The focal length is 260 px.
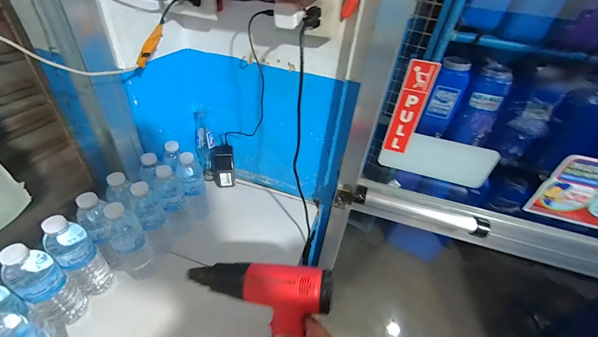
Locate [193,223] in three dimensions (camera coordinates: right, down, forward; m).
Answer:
(-0.269, 0.141, 0.677)

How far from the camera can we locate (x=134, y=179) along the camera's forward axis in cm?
60.1

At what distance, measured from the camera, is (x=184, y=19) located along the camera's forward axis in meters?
0.620

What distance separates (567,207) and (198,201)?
841 mm

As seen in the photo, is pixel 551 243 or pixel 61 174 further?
pixel 61 174

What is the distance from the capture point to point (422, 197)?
0.629 metres

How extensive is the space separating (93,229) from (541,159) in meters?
1.783

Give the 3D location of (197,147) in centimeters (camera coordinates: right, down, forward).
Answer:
(-29.5, -6.2, 76.8)

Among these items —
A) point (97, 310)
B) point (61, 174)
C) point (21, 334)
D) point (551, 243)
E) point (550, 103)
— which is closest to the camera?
point (21, 334)

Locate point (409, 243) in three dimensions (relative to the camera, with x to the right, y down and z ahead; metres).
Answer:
(0.685, 0.466, 1.638)

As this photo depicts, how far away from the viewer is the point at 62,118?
667 millimetres

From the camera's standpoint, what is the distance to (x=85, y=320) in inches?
20.40

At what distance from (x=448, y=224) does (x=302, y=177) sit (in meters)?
0.391

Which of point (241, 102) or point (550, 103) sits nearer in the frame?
point (241, 102)

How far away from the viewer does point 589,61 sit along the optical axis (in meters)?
1.083

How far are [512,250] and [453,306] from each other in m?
0.976

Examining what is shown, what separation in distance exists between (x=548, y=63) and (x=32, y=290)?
1901 millimetres

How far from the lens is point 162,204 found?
0.596 meters

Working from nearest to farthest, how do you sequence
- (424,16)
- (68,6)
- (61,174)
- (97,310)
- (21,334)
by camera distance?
(21,334), (68,6), (97,310), (61,174), (424,16)

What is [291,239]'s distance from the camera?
28.49 inches

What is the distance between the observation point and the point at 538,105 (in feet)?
4.061

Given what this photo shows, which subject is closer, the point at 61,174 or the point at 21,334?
the point at 21,334

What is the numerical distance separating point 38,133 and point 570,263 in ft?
4.222
